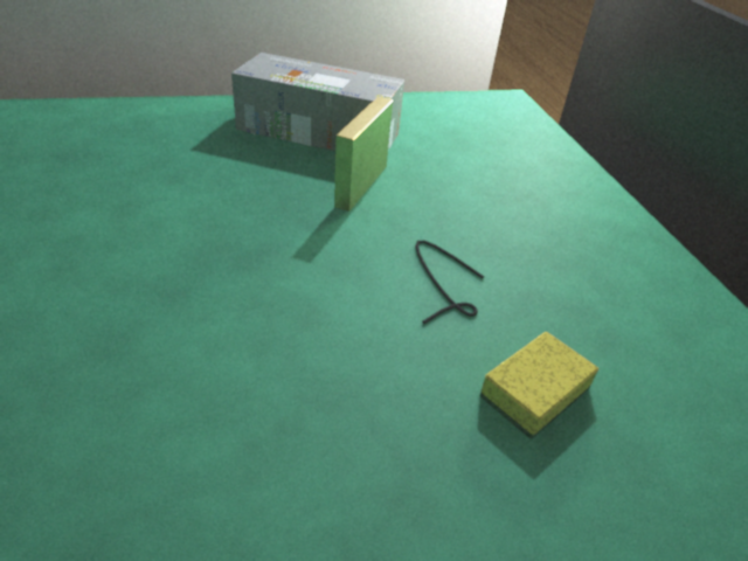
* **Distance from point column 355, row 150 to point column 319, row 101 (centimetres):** 17.6
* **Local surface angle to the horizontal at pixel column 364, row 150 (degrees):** 90
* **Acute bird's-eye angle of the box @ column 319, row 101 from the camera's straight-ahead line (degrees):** 76
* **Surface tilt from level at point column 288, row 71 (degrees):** 0
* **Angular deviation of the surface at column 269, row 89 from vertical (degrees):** 0
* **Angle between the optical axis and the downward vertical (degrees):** 50
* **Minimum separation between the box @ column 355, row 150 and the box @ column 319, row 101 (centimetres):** 1.2
